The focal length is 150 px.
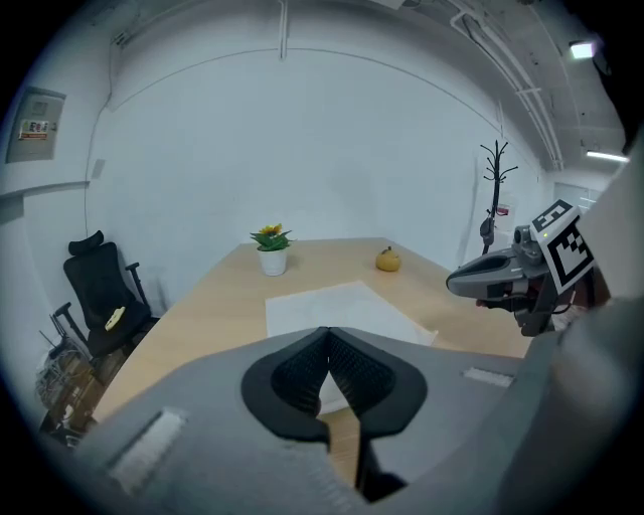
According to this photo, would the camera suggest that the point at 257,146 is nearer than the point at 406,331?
No

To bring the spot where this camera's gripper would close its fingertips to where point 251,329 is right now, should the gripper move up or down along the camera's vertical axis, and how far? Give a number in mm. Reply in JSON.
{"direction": "down", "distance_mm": 108}

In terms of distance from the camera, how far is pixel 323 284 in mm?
475

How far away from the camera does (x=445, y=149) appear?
2.925 ft

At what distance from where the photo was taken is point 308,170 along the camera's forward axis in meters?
0.838

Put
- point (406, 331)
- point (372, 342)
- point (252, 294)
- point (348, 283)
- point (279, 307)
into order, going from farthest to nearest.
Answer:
1. point (348, 283)
2. point (252, 294)
3. point (279, 307)
4. point (406, 331)
5. point (372, 342)

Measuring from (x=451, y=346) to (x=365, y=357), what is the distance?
30.4 cm

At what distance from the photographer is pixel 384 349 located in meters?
0.072

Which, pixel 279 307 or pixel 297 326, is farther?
pixel 279 307

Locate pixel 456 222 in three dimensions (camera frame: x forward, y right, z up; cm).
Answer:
(112.4, 121.7, 29.1)

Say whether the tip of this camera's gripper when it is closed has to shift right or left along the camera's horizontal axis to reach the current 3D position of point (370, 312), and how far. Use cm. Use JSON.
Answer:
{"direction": "right", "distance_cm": 10.4}

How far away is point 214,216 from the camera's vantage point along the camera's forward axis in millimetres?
833

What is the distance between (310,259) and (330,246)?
201mm

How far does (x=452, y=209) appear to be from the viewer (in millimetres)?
1073

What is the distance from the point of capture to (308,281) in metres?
0.490

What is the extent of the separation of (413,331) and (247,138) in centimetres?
115.6

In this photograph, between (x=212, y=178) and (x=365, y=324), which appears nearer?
(x=365, y=324)

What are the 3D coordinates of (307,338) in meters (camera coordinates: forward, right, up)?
(0.091, -0.011, -0.055)

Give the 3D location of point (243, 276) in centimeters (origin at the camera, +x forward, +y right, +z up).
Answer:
(51.5, -29.8, -8.0)

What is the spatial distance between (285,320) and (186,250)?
106.2cm

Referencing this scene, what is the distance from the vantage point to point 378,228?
1027mm

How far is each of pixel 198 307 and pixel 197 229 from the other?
77.5 cm

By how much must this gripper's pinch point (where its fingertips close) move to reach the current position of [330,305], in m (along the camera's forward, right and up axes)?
(0.265, 0.008, -0.077)

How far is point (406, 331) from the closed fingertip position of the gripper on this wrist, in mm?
258

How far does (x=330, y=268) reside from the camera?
58.5 cm

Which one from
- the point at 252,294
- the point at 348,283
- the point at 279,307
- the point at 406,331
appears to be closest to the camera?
the point at 406,331

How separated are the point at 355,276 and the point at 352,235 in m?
0.543
